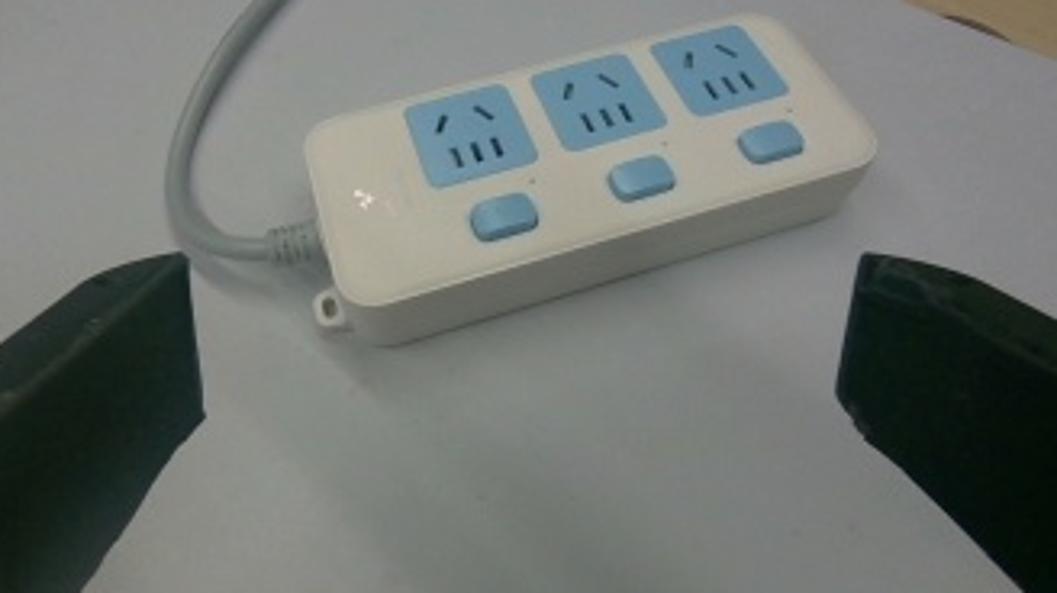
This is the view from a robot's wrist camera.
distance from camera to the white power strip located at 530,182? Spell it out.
twenty centimetres
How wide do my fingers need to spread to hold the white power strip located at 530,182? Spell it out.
seven centimetres
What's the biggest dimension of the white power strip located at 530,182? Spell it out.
sixteen centimetres
